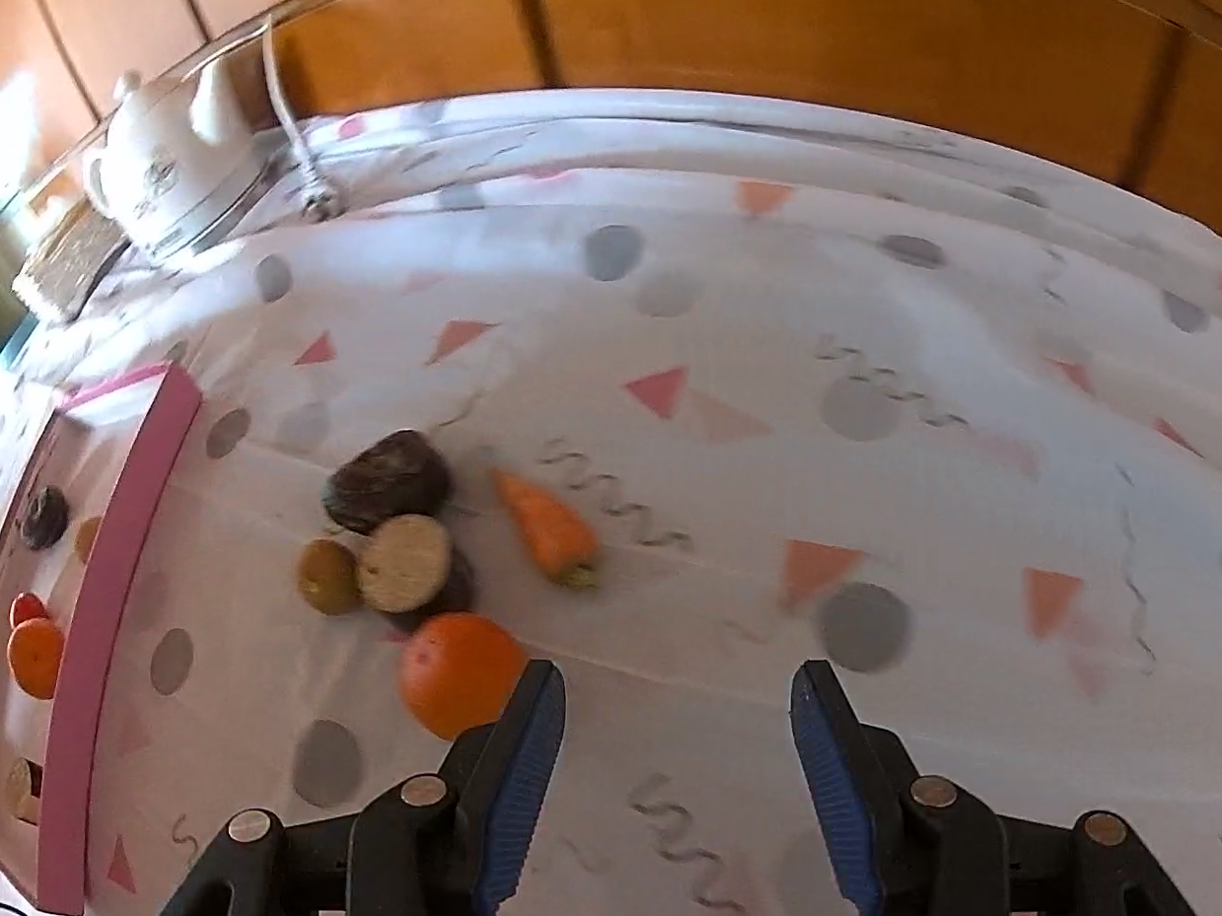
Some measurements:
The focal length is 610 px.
Which direction word would mislead someone about where the carrot is relative to the small olive-yellow fruit at (326, 576), left or right?
Answer:
left
If the small olive-yellow fruit at (326, 576) were pushed sideways until it fit snugly against the carrot, which way would it travel in the photo, right or left?
Answer:
right
